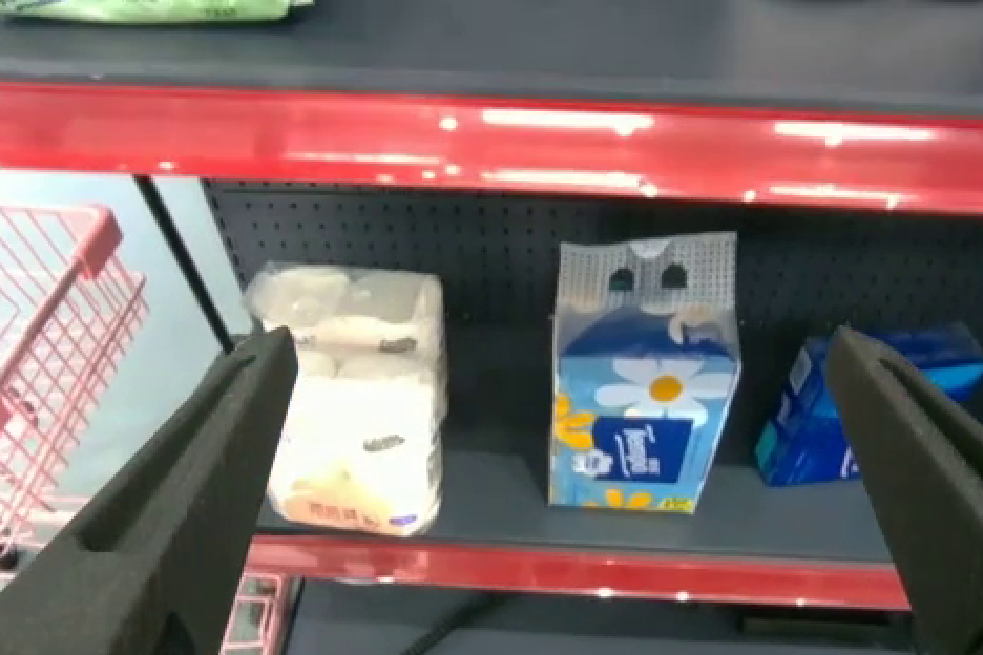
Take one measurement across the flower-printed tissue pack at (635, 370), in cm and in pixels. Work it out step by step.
True size ≈ 13.2 cm
Endpoints: (555, 367), (738, 374)
Apparent size = √((738 − 555)² + (374 − 367)²) = 183 px
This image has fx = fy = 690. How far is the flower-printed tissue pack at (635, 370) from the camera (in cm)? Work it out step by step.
Distance = focal length × true size / apparent size = 690 × 13.2 / 183 = 49.8 cm
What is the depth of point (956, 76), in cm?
32.2
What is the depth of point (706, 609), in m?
0.98
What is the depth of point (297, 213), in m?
0.72
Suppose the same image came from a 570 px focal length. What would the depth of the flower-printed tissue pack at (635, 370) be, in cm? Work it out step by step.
Distance = focal length × true size / apparent size = 570 × 13.2 / 183 = 41.1 cm
